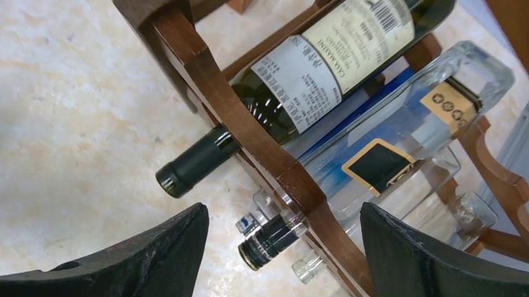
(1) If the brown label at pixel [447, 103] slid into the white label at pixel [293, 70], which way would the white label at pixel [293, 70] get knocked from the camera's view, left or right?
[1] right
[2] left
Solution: [2]
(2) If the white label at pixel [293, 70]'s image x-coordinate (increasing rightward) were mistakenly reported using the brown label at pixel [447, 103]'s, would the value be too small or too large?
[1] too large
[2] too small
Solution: [1]
